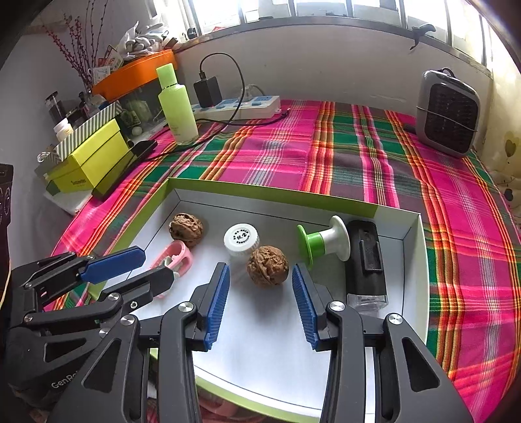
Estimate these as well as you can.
Which way should a wrist camera swing, left or right, to re-center its view from the white power strip to the green bottle at (174, 100)?
Answer: Left.
Tap the green bottle at (174, 100) on its side farthest from the white power strip. Does it scoot right or left as the camera sees it?
Answer: Right.
